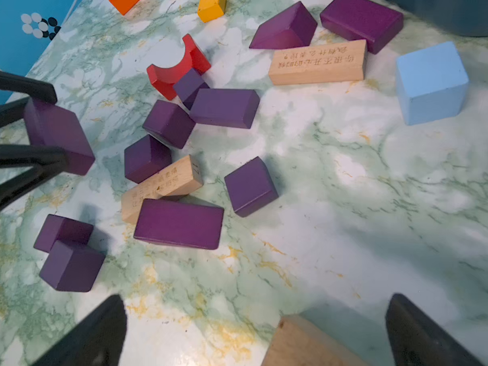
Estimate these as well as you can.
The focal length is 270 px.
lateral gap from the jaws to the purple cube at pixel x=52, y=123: Left 5.1 inches
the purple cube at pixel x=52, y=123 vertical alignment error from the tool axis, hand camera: Up 1.1 inches
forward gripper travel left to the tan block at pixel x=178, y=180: 4.9 inches
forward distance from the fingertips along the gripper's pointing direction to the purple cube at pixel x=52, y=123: 4.0 inches
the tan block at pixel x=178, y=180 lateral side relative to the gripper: Left
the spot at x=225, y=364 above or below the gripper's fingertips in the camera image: Below
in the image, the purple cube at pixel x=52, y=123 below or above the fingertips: Above
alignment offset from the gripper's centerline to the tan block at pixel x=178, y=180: Left 2.3 inches, down 1.1 inches
